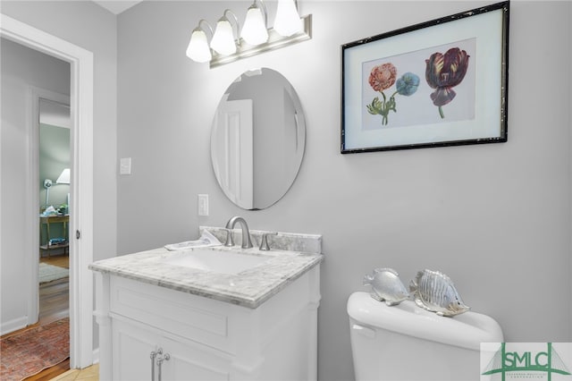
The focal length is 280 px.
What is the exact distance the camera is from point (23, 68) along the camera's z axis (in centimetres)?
235

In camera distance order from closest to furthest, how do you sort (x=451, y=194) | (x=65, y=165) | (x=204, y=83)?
(x=451, y=194) < (x=204, y=83) < (x=65, y=165)

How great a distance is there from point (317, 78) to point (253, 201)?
2.14 ft

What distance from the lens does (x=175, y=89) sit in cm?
167

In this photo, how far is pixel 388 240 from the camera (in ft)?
3.64

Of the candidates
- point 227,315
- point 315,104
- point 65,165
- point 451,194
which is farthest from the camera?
point 65,165

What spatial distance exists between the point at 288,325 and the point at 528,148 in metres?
1.00

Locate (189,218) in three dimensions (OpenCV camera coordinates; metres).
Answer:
(-0.56, 0.16, 1.62)

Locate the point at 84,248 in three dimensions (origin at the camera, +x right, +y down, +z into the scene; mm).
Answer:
(-1266, 362, 1762)

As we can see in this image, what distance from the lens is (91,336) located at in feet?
5.87

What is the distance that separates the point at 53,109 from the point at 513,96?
512 centimetres

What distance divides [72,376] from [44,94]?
7.47 feet

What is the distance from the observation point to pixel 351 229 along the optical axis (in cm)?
117

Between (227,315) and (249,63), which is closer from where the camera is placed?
(227,315)

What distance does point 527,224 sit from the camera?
2.97ft

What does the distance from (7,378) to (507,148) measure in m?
2.79

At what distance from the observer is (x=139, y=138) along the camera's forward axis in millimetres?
1837

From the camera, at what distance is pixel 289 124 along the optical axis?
1.30 m

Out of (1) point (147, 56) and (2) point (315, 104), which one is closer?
(2) point (315, 104)

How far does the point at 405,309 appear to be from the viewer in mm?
910

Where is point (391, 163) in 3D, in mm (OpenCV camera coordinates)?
(414, -107, 1104)

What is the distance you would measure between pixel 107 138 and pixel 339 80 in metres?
1.62
